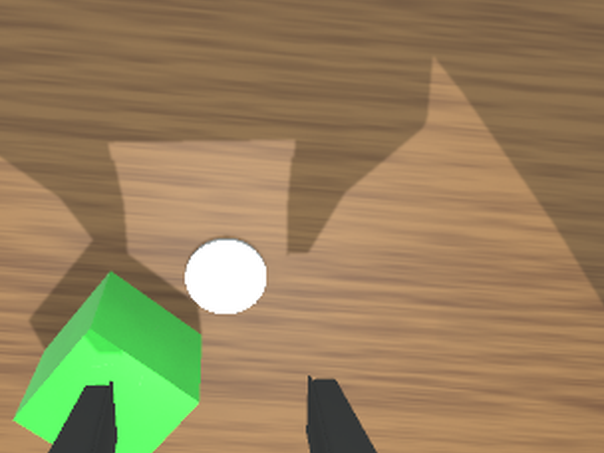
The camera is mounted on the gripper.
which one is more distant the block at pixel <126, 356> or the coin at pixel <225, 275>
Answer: The coin.
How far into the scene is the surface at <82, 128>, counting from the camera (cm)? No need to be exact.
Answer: 19 centimeters.
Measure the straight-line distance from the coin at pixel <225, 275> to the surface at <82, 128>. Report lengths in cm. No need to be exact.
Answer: 6 centimeters.
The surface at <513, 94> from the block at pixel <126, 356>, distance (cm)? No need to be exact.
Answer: 13 centimeters.
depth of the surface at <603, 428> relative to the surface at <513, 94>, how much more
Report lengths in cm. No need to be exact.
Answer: 5 centimeters.
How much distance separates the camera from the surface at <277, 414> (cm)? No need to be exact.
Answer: 23 centimeters.
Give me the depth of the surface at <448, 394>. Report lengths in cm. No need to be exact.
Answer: 24 centimeters.
